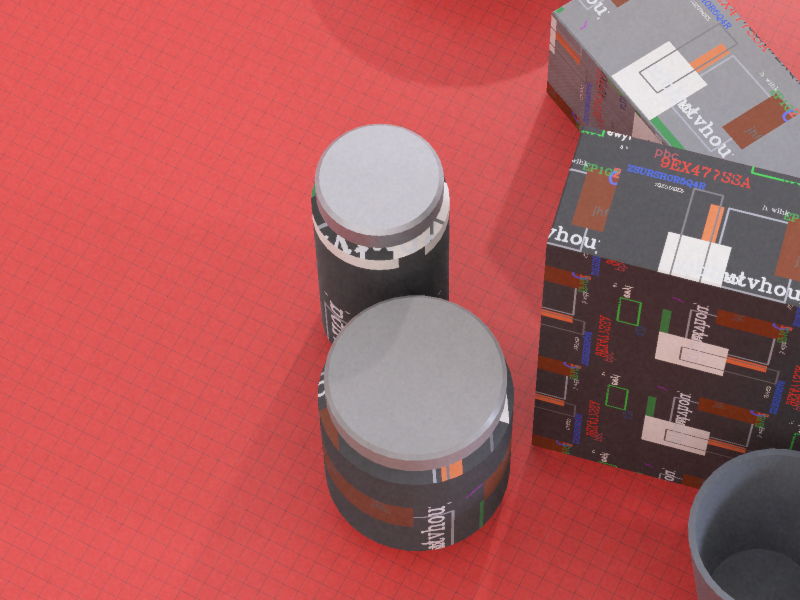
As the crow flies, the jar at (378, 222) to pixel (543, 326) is 0.08m.
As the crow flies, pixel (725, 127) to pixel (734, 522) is 0.19m.
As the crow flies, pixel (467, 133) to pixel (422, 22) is 0.07m.
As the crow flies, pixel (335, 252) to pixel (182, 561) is 0.17m.
